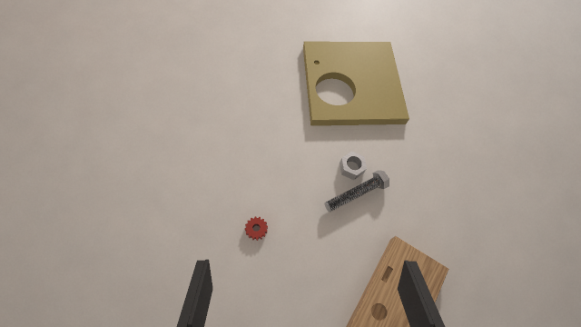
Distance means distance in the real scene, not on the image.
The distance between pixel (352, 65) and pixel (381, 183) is 162 millimeters.
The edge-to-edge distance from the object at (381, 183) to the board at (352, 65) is 64 millimeters.
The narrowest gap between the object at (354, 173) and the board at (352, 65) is 42 millimeters.
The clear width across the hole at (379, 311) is 15 millimeters.
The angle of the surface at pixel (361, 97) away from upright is 90°.
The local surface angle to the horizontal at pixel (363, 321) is 0°.
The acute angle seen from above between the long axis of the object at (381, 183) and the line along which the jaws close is 29°.
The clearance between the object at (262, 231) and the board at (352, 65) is 128 millimeters.
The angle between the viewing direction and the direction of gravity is 26°.
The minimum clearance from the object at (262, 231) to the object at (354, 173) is 101 millimeters.
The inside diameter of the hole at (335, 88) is 50 millimeters.
